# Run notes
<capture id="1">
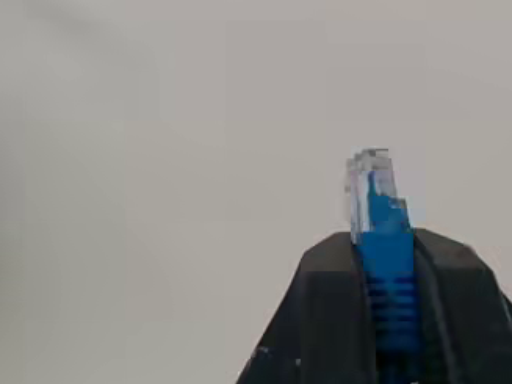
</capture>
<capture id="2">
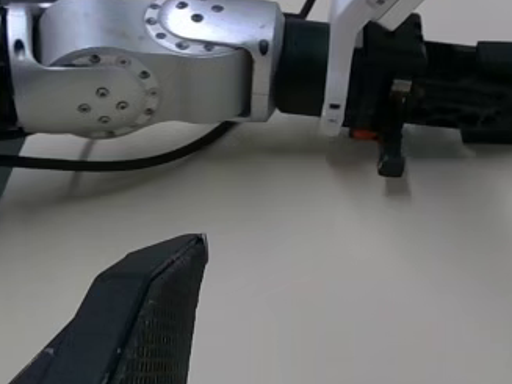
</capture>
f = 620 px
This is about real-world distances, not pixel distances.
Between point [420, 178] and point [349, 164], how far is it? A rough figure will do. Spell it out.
four centimetres
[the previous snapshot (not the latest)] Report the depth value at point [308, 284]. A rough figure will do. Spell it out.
eight centimetres
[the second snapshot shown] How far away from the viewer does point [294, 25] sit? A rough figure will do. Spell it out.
thirty centimetres
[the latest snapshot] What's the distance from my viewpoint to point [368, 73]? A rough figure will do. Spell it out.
twenty-eight centimetres
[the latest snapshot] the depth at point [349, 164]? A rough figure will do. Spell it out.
thirty-three centimetres
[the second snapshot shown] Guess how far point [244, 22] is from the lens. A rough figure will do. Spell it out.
thirty centimetres
